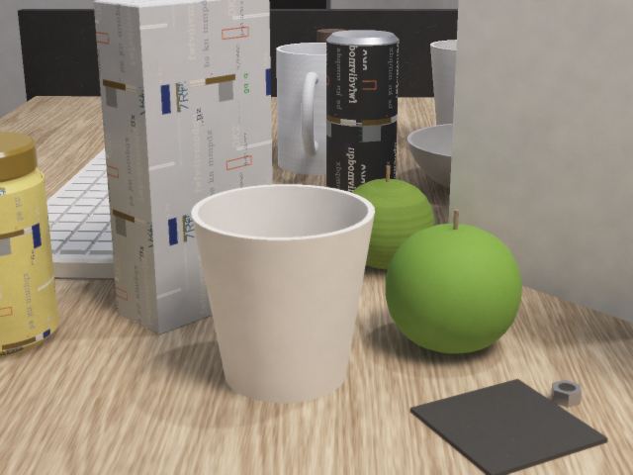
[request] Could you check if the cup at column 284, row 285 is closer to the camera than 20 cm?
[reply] No.
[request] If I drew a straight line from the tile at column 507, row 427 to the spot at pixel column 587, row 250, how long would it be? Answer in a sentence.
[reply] They're about 16.3 cm apart.
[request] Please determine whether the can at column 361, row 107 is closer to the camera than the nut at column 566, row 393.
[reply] No.
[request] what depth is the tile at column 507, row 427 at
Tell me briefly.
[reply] Depth: 42.9 cm.
